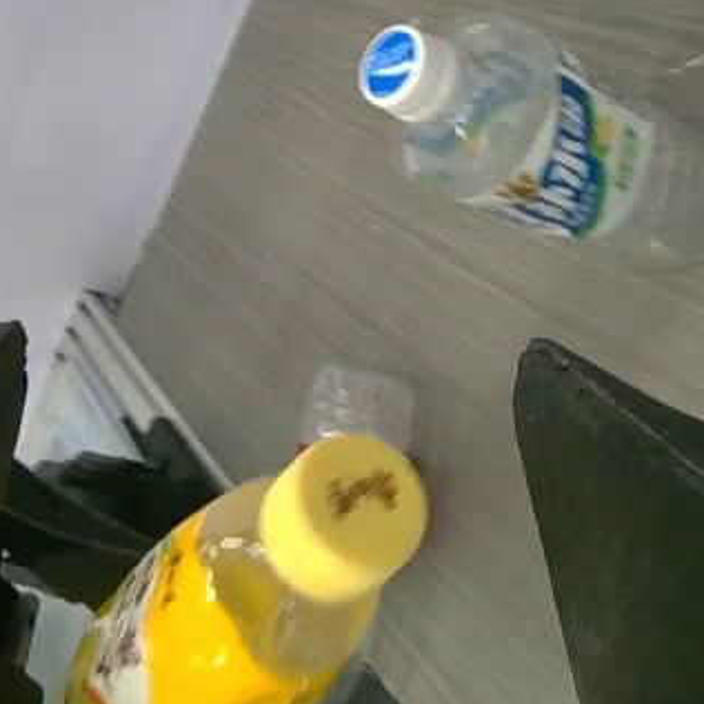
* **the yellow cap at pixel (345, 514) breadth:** 1.4 inches.
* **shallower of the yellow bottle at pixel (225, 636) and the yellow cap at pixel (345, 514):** The yellow cap.
